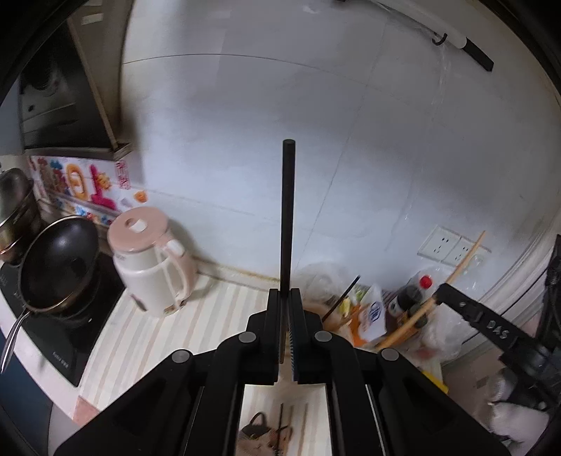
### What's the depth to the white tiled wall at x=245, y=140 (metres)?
Approximately 0.313 metres.

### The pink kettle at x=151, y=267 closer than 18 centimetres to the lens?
No.

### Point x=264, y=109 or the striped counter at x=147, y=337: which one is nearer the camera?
Point x=264, y=109.

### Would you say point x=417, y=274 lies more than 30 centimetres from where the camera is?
Yes.

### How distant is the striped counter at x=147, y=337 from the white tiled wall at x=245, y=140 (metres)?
Approximately 0.471 metres.

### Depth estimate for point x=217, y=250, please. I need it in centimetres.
Approximately 50.8 centimetres.

